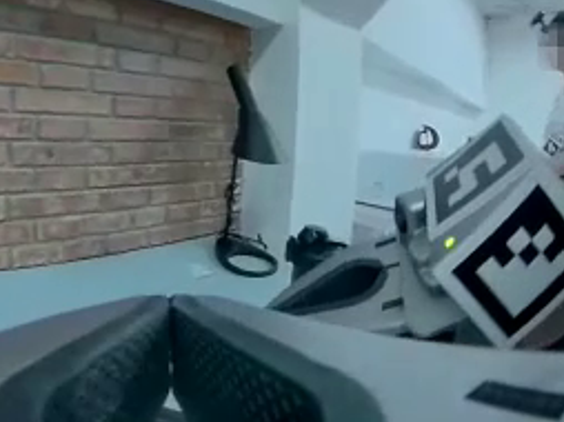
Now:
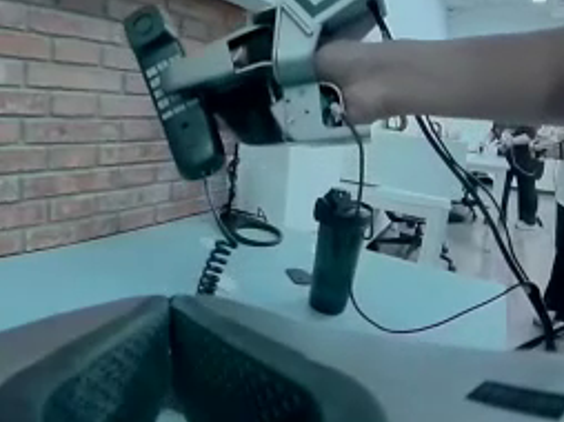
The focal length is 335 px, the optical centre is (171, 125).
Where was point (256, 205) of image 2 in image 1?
[255, 231]
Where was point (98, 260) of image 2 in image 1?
[79, 282]
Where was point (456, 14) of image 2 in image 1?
[494, 22]
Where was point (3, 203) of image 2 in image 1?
out of view
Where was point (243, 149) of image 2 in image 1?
[242, 173]
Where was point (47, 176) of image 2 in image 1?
[34, 197]
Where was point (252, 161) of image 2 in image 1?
[252, 184]
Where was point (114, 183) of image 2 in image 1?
[104, 205]
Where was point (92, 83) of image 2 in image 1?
[80, 107]
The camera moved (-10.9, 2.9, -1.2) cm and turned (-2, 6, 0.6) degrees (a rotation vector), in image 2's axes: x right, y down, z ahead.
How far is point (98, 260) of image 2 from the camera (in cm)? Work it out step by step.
Same point in image 1: (79, 282)
Lens distortion: too large to triangulate
Depth ~ 65.9 cm
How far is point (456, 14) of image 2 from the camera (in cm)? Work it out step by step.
Same point in image 1: (494, 22)
Lens distortion: too large to triangulate
Depth ~ 456.3 cm
